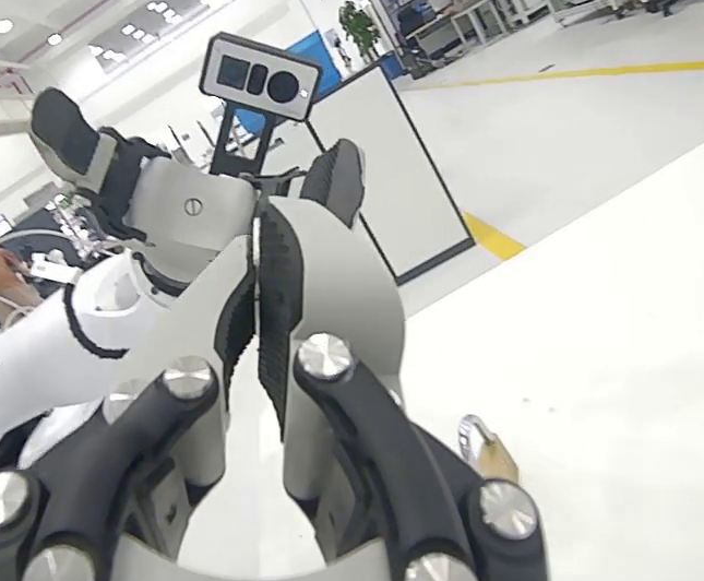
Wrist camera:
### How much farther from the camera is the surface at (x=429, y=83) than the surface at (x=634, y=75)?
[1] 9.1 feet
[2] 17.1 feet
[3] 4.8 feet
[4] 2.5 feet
1

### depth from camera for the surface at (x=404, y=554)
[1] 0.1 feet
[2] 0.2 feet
2

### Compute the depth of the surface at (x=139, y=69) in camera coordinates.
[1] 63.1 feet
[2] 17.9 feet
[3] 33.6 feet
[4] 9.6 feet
2

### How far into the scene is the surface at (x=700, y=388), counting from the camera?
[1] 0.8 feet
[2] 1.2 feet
2

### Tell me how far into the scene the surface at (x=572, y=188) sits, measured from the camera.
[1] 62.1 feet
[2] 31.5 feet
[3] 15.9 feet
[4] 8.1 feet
4

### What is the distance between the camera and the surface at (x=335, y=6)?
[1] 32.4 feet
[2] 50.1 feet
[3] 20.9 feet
3

